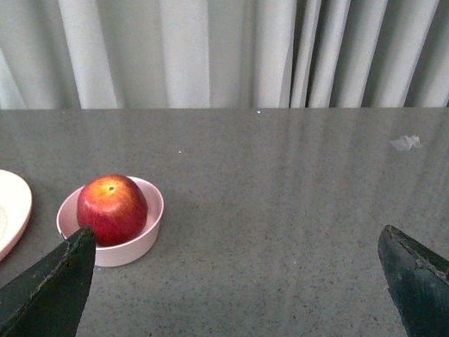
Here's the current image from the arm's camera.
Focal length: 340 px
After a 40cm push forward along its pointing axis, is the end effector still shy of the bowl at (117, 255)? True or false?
false
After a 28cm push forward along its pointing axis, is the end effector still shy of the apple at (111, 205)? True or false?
false
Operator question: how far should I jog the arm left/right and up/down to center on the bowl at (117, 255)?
10.3cm left, then 19.4cm down
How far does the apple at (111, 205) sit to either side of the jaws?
11.0cm left
